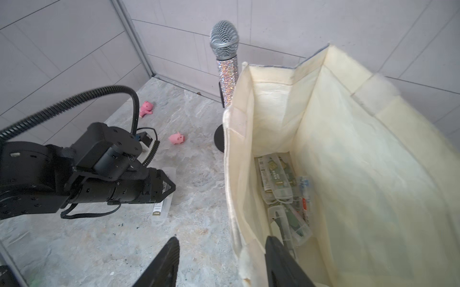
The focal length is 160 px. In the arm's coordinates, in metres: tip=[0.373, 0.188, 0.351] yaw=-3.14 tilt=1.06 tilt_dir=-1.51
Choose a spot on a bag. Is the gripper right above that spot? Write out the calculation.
Bag: pixel (323, 111)
Going straight down, the gripper lands at: (238, 261)
Error right in the picture ≈ 0.163 m
Error up in the picture ≈ 0.204 m
Picture right, in the arm's axes = (cos(yaw), sin(yaw)) = (cos(-3.14), sin(-3.14)) = (-1.000, -0.002)
Picture up, in the arm's axes = (-sin(yaw), cos(yaw)) = (0.002, -1.000)
Move = error right · picture right + error up · picture up = 0.163 · (-1.000, -0.002) + 0.204 · (0.002, -1.000) = (-0.163, -0.204) m
Goal = tip + move = (0.373, 0.188) + (-0.163, -0.204) = (0.210, -0.016) m
Distance to move = √((-0.163)² + (-0.204)²) = 0.261 m
Lined up (within 0.02 m)? 0.261 ≥ 0.02, so no
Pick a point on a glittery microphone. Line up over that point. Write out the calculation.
Glittery microphone: pixel (224, 34)
Going straight down, the gripper lands at: (238, 261)
Error right in the picture ≈ -0.003 m
Error up in the picture ≈ 0.279 m
Picture right, in the arm's axes = (cos(yaw), sin(yaw)) = (cos(-3.14), sin(-3.14)) = (-1.000, -0.002)
Picture up, in the arm's axes = (-sin(yaw), cos(yaw)) = (0.002, -1.000)
Move = error right · picture right + error up · picture up = -0.003 · (-1.000, -0.002) + 0.279 · (0.002, -1.000) = (0.004, -0.279) m
Goal = tip + move = (0.373, 0.188) + (0.004, -0.279) = (0.377, -0.091) m
Distance to move = √(0.004² + (-0.279)²) = 0.279 m
Already lined up (within 0.02 m)? 0.279 ≥ 0.02, so no
